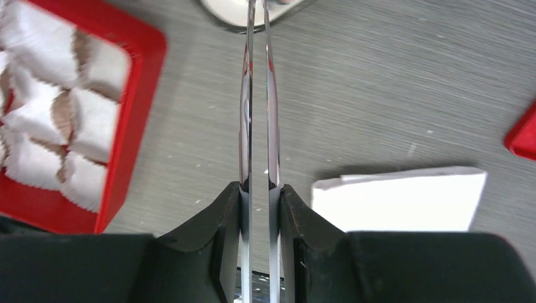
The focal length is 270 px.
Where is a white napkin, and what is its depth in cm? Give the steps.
Position in the image: (419, 200)
Endpoints: (312, 199), (479, 199)
Span in pixels = 479 - 312 = 167 px
Real span ≈ 17.5 cm
Depth = focal length × real span / span in pixels = 270 × 17.5 / 167 = 28.3 cm
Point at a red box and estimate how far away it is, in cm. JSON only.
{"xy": [38, 206], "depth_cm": 32.2}
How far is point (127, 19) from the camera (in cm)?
22.5
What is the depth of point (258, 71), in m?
0.25
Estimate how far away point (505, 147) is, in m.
0.27
